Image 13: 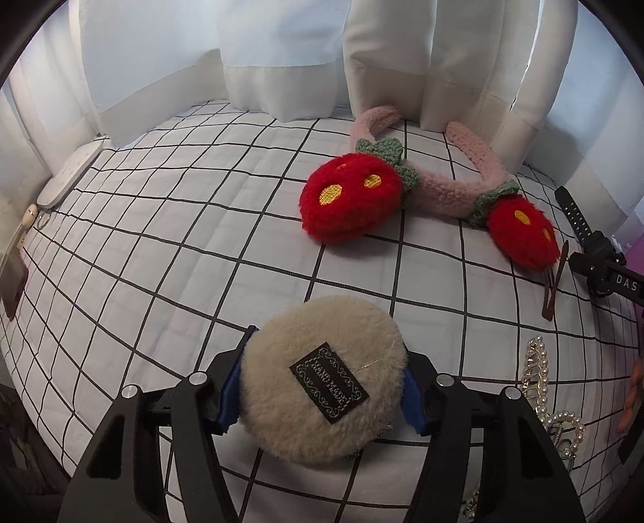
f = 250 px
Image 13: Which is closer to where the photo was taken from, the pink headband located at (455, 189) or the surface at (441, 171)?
pink headband located at (455, 189)

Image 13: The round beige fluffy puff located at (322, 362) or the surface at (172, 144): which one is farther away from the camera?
surface at (172, 144)

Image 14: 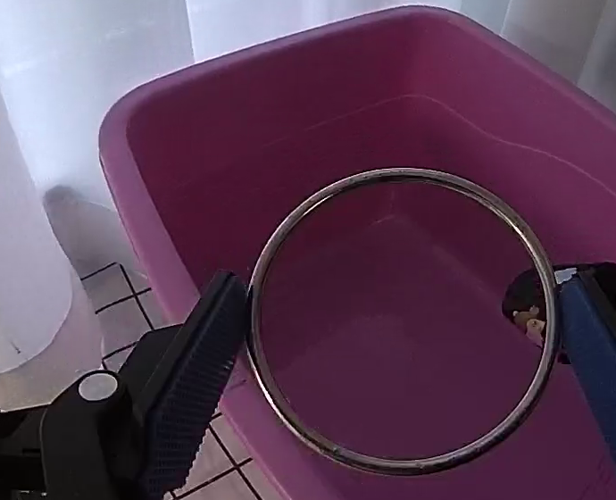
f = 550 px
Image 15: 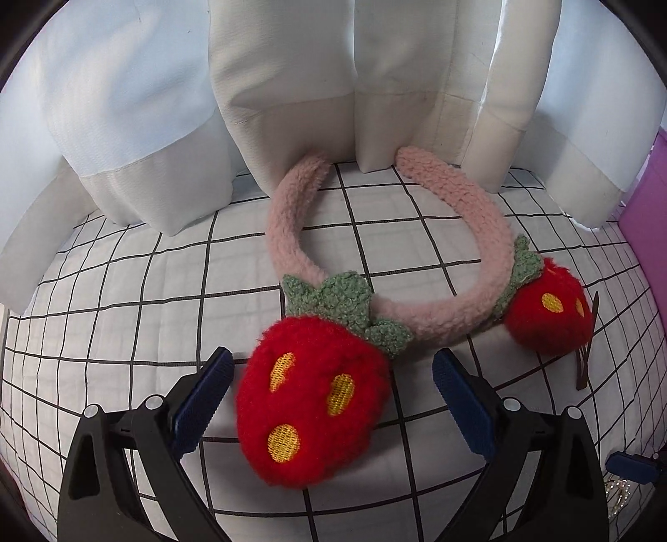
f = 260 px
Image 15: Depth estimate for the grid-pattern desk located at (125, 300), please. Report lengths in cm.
13.0

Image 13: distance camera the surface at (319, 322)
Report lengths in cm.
9.3

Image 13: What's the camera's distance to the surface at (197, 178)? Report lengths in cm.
18.7

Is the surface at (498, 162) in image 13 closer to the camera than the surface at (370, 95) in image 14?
yes

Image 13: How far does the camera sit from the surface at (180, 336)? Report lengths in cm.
12.4

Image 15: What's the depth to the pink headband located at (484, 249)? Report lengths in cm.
13.7

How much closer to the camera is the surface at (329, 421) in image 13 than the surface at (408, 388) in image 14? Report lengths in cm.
30.3

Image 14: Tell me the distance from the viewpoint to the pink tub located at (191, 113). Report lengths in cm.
30.0

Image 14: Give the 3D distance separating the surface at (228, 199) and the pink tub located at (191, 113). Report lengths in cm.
7.2

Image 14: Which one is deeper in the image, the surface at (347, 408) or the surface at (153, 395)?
surface at (347, 408)

